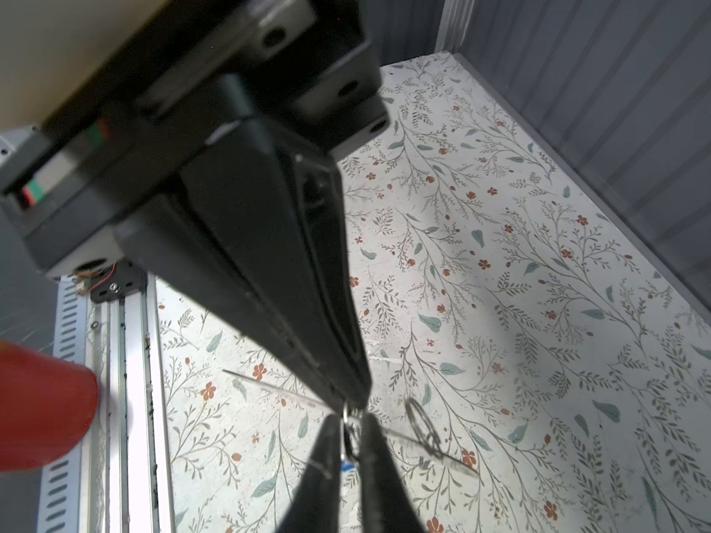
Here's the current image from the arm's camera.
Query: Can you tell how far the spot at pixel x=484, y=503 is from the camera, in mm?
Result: Estimated at 327 millimetres.
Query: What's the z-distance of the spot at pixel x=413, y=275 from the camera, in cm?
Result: It's 44.7 centimetres away.
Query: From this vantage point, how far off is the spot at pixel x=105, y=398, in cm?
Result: 36.1 centimetres, roughly.
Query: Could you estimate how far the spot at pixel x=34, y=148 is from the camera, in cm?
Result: I'd estimate 6.9 centimetres.
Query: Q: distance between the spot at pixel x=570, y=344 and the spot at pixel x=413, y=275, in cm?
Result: 22.2 centimetres or so.
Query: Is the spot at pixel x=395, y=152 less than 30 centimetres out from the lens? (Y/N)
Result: N
